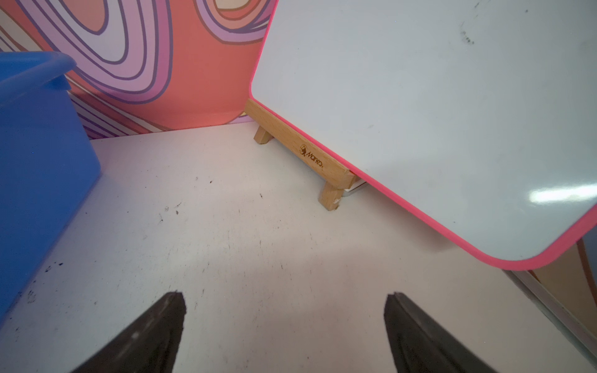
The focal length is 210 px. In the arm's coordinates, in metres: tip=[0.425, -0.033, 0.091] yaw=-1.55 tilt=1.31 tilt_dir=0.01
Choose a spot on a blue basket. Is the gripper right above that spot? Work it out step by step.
Blue basket: pixel (48, 159)
Spot straight below the gripper: (288, 354)
Offset right in the image ≈ -0.228 m
Offset up in the image ≈ 0.124 m
Image right, in the arm's axes = (cos(yaw), sin(yaw)) = (cos(-1.55), sin(-1.55)) = (0.021, -1.000)
Image up, in the arm's axes = (-sin(yaw), cos(yaw)) = (1.000, 0.021)
Move = offset right × image right + offset up × image up = -0.228 × (0.021, -1.000) + 0.124 × (1.000, 0.021) = (0.119, 0.231) m
New position = tip + move = (0.425, -0.033) + (0.119, 0.231) = (0.544, 0.198) m
Length of the move = √(0.119² + 0.231²) = 0.260 m
Lined up (within 0.02 m)? 0.260 ≥ 0.02, so no
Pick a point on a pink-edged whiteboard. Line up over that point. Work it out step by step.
Pink-edged whiteboard: pixel (444, 95)
Spot straight below the gripper: (288, 354)
Offset right in the image ≈ 0.117 m
Offset up in the image ≈ 0.125 m
Image right, in the arm's axes = (cos(yaw), sin(yaw)) = (cos(-1.55), sin(-1.55)) = (0.021, -1.000)
Image up, in the arm's axes = (-sin(yaw), cos(yaw)) = (1.000, 0.021)
Move = offset right × image right + offset up × image up = 0.117 × (0.021, -1.000) + 0.125 × (1.000, 0.021) = (0.127, -0.114) m
New position = tip + move = (0.425, -0.033) + (0.127, -0.114) = (0.552, -0.147) m
Length of the move = √(0.127² + (-0.114)²) = 0.171 m
Already lined up (within 0.02 m)? 0.171 ≥ 0.02, so no
